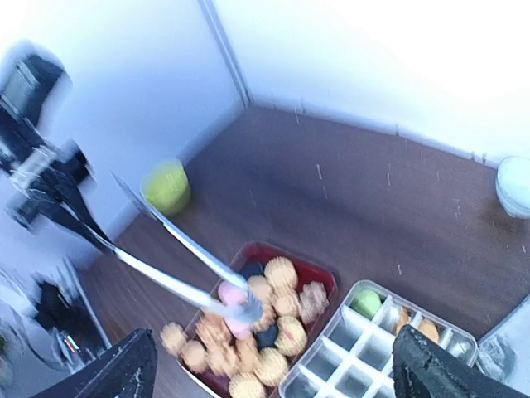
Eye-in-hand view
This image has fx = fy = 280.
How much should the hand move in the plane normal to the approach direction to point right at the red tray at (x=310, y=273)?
The in-plane displacement from the gripper axis to the red tray at (x=310, y=273) amounts to 2.4 in to the right and 7.3 in down.
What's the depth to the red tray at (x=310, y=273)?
The image puts the red tray at a depth of 16.3 in.
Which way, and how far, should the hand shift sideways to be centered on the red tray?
The arm's lateral step to align the jaws with the red tray is 2.4 in to the right.
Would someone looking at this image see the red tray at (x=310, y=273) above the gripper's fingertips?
Yes.
